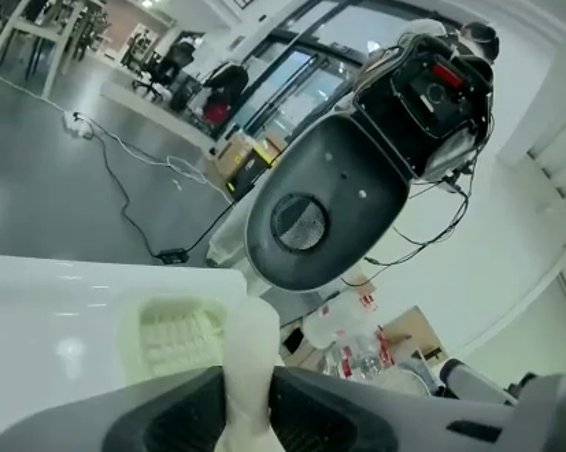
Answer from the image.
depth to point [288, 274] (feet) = 1.7
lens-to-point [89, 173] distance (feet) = 2.4
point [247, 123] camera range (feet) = 11.0
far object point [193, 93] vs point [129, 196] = point [193, 93]
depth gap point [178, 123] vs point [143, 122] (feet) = 3.2
